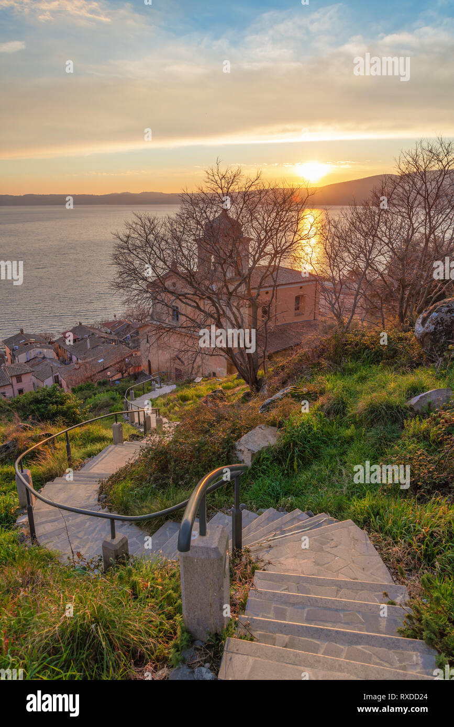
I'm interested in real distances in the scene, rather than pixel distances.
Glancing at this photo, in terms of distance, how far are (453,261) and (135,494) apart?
45.2 feet

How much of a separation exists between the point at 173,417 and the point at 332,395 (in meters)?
7.09

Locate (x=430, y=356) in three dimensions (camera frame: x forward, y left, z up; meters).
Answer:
(8.49, -4.31, 0.15)

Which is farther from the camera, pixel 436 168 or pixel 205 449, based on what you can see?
pixel 436 168

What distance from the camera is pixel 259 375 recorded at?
51.2 ft

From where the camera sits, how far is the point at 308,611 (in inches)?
127

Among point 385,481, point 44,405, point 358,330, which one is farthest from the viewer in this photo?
point 44,405

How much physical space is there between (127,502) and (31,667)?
13.4 ft

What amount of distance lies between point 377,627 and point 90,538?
4258 millimetres

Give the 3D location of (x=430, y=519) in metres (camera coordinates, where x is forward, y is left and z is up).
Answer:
(4.21, -2.14, -1.64)

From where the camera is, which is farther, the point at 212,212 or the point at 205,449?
the point at 212,212

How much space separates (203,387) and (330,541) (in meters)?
16.5

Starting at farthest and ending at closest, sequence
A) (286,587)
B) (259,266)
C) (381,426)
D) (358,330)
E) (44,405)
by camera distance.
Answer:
(259,266)
(44,405)
(358,330)
(381,426)
(286,587)

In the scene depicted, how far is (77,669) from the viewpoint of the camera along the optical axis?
2549 millimetres

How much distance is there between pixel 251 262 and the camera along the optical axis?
15492mm

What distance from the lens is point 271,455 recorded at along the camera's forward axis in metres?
6.66

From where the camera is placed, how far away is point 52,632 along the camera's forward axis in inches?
105

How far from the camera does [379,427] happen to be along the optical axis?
255 inches

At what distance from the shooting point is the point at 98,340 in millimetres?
54531

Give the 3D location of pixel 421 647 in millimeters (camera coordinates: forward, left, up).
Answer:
(2805, -1365, -1994)

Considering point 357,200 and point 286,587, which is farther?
point 357,200

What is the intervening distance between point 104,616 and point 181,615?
580mm

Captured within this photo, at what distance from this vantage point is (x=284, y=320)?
1220 inches
